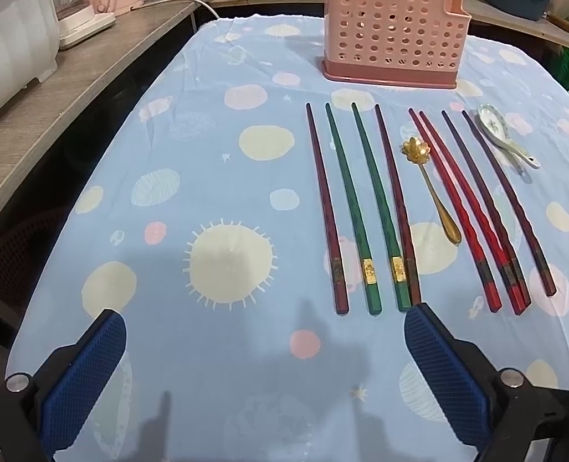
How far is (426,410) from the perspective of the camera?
168mm

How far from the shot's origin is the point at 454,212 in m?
0.26

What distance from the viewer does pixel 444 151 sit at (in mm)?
300

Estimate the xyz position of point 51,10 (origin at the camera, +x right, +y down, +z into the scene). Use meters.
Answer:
(-0.343, -0.324, 0.337)

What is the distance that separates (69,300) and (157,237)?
0.286 ft

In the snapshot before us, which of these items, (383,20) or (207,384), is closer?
(207,384)

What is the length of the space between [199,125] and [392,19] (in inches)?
9.99

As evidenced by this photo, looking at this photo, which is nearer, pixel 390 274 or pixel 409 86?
pixel 390 274

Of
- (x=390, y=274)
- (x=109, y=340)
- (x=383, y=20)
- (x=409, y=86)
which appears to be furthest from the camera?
(x=409, y=86)

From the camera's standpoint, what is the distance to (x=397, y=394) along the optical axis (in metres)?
0.18

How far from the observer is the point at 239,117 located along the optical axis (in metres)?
0.34

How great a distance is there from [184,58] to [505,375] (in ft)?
1.76

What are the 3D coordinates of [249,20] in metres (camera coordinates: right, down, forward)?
(-0.061, -0.398, 0.554)

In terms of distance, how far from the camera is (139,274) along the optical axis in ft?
0.76

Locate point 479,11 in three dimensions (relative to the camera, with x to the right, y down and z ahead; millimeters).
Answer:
(498, -528, 612)

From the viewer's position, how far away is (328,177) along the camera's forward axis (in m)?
0.29

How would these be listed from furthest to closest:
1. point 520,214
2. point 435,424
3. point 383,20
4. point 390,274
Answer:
point 383,20
point 520,214
point 390,274
point 435,424

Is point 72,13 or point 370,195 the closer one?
point 370,195

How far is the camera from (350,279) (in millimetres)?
227

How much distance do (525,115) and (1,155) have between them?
638 millimetres

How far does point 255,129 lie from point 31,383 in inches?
12.03

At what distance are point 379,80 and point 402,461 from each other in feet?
1.30

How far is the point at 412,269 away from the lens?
0.736 ft
